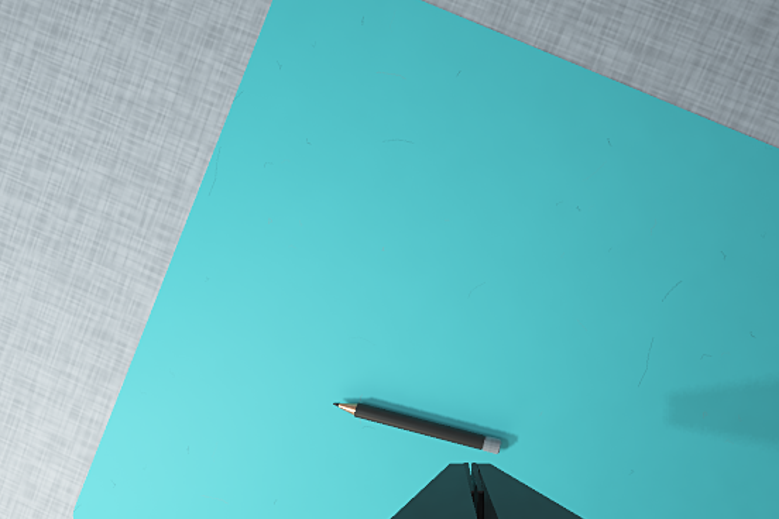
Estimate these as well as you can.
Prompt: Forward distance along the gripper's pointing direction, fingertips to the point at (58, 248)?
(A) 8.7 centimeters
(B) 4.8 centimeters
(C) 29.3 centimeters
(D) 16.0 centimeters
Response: D

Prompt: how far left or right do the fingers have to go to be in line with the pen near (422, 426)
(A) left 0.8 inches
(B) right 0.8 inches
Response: A

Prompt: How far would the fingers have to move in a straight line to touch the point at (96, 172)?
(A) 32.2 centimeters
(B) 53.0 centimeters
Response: A

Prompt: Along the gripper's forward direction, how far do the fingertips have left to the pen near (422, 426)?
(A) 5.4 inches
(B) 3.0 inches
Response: A

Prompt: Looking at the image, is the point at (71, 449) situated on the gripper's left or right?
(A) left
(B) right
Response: A

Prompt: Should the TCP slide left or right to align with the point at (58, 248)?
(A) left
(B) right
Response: A

